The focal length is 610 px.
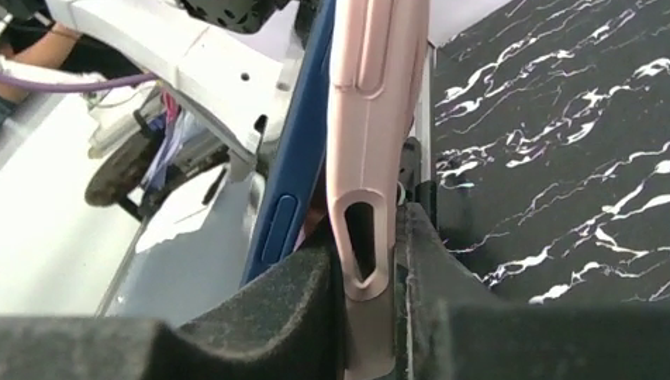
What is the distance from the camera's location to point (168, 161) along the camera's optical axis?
1078 mm

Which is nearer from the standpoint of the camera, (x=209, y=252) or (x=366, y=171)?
(x=366, y=171)

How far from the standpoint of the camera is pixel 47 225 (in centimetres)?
226.4

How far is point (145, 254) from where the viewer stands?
0.945m

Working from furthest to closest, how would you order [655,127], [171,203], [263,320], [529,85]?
[171,203]
[529,85]
[655,127]
[263,320]

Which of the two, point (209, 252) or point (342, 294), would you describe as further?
point (209, 252)

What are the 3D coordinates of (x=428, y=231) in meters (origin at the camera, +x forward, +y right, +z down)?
(0.121, 0.019, 0.008)

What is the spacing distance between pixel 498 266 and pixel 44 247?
212.9cm

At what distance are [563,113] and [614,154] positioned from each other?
0.078 metres

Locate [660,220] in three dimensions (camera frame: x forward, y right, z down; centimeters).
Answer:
(35.2, 19.8, 1.9)

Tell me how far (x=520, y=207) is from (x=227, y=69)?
24.5cm

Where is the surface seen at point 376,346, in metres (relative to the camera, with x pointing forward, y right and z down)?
(0.116, 0.008, 0.029)

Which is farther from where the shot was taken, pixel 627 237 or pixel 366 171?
pixel 627 237

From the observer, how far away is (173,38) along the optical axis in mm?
467

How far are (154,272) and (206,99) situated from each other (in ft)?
1.493

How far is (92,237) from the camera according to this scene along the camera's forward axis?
2278mm

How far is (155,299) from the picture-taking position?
812mm

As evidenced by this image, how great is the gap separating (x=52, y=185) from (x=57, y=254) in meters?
0.257

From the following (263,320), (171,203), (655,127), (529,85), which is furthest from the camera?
(171,203)

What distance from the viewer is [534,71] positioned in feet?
1.800

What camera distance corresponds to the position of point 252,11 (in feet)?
0.987

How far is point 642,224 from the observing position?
36.1 centimetres

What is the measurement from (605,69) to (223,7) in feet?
1.065
